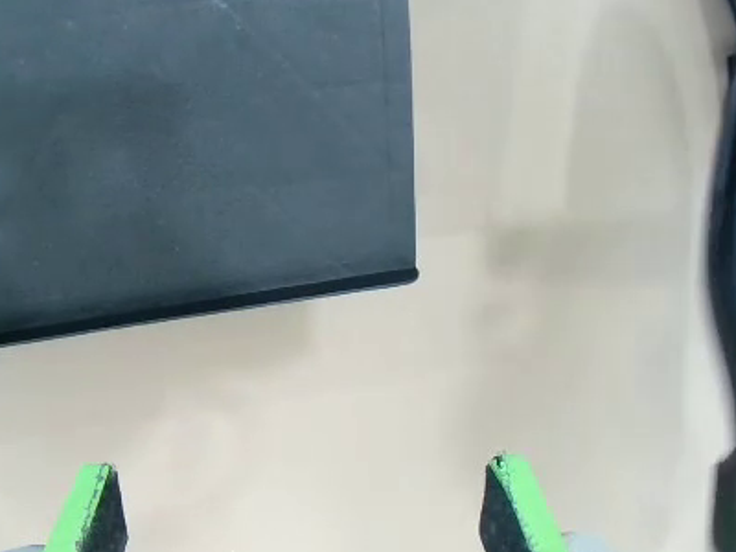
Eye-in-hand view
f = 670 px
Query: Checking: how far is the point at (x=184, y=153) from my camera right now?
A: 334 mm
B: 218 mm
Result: B
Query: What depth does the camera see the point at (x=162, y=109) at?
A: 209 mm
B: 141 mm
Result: A
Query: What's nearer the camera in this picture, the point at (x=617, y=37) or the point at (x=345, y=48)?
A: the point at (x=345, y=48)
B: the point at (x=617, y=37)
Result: A
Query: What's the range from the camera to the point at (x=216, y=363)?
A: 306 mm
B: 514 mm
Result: A
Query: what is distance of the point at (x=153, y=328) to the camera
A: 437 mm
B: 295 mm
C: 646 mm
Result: B
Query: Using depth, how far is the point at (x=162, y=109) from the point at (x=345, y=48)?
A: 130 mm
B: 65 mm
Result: B
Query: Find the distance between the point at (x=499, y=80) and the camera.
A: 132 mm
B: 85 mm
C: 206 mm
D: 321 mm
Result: D
